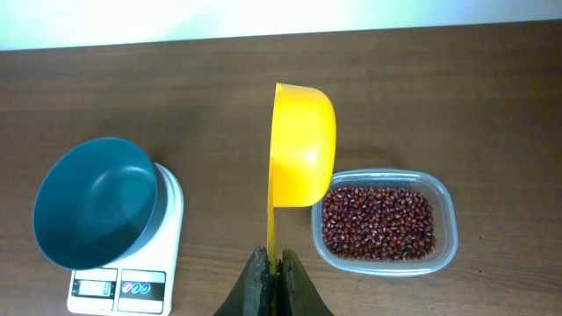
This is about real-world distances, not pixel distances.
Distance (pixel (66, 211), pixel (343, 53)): 20 in.
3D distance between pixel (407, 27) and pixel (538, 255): 16 in.
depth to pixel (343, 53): 20 in.
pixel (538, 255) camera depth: 14 in.
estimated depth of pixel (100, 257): 15 in.
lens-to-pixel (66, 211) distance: 15 in.
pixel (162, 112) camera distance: 20 in.
